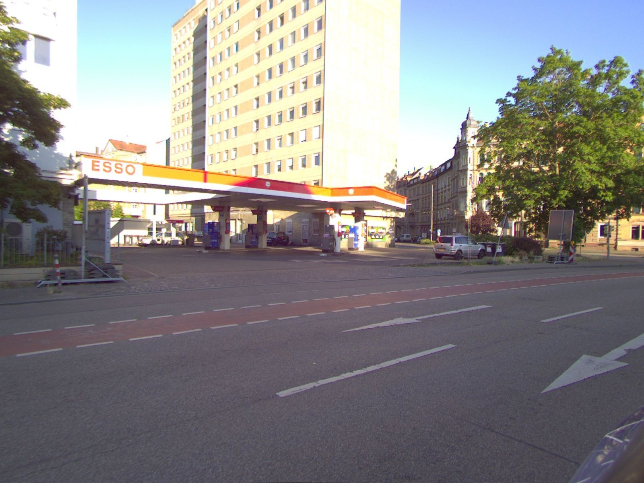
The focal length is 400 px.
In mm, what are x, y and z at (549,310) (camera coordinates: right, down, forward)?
(4775, 1408, 8761)

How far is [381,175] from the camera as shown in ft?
156

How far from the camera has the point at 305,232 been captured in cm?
4331

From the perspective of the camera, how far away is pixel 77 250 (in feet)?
51.7

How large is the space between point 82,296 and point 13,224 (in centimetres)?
929

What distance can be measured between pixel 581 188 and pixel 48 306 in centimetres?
4016

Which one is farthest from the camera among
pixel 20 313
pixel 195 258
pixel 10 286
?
pixel 195 258

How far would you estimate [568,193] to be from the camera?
3366 centimetres

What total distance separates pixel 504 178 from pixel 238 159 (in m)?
31.8

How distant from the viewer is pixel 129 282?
38.7ft

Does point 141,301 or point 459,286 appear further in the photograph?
point 459,286

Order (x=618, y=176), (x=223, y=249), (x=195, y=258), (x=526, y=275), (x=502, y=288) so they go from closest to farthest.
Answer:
(x=502, y=288) → (x=526, y=275) → (x=195, y=258) → (x=223, y=249) → (x=618, y=176)

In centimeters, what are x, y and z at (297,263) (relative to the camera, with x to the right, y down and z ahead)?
(-125, 103, 1983)

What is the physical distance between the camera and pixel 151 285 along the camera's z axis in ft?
37.5

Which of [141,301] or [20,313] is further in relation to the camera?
[141,301]

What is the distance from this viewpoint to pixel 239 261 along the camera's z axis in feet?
64.4

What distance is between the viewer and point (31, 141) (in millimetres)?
13443

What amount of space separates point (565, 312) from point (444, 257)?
690 inches

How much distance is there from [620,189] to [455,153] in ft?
165

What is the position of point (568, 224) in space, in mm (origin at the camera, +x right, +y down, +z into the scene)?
(16511, -1105, 27939)

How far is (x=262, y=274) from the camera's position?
49.1ft

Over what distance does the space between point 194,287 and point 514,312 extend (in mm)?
8287

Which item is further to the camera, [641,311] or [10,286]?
[10,286]
